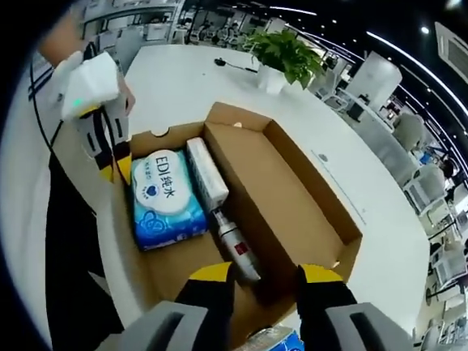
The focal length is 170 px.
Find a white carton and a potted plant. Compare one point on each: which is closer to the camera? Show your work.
White carton: at (212, 187), depth: about 22.4 cm
Potted plant: at (287, 59), depth: about 54.3 cm
Compare the depths: 22.4 < 54.3
Closer to the camera: white carton
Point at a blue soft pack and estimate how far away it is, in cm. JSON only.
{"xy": [169, 216], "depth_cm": 18.9}
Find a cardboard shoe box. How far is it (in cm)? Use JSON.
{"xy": [288, 213], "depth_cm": 23.3}
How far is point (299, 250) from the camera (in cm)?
19.6
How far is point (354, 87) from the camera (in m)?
3.939
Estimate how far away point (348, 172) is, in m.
0.543
